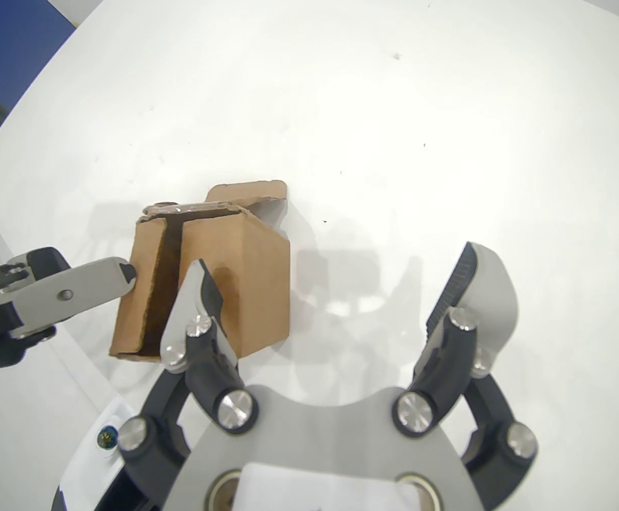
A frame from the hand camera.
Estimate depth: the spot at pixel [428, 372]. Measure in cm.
6.8 cm
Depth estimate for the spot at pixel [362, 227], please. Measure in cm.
20.3 cm
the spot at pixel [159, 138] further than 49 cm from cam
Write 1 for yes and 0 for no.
0
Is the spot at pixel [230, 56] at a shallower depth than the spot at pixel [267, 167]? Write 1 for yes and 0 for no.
0
